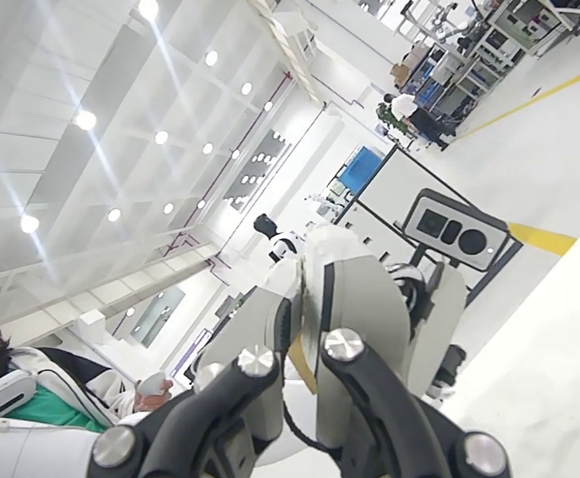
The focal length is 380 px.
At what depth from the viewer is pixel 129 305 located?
611.7 cm

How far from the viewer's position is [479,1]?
5760 mm

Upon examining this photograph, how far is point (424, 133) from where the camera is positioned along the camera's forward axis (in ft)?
18.987

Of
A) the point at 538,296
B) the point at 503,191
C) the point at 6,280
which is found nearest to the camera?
the point at 538,296

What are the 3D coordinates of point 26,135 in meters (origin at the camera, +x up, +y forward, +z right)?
(1.006, 3.547, -2.526)

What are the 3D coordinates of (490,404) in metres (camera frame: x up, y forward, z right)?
(-0.175, 0.394, 0.215)

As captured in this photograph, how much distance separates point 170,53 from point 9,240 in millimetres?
2855

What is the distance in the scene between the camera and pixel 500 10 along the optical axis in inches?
185.74

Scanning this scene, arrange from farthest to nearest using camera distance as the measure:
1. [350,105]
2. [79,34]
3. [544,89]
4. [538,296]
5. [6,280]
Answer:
1. [350,105]
2. [6,280]
3. [544,89]
4. [79,34]
5. [538,296]

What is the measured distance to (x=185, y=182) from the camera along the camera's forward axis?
6301mm

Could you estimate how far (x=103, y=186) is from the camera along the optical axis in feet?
15.915

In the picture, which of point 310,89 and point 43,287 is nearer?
point 43,287

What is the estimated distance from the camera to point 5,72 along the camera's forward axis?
307.1 centimetres

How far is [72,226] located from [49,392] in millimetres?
4625

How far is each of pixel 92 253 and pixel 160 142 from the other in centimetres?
191.1

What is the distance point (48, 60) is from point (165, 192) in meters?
2.913

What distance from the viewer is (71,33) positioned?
3.292m

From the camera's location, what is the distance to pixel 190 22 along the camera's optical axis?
452.0cm

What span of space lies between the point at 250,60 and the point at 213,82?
886 mm

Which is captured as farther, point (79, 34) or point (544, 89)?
point (544, 89)

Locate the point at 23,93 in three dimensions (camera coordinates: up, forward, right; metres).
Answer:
(1.308, 3.271, -2.365)

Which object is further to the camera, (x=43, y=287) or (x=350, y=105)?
(x=350, y=105)

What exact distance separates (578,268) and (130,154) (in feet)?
17.351
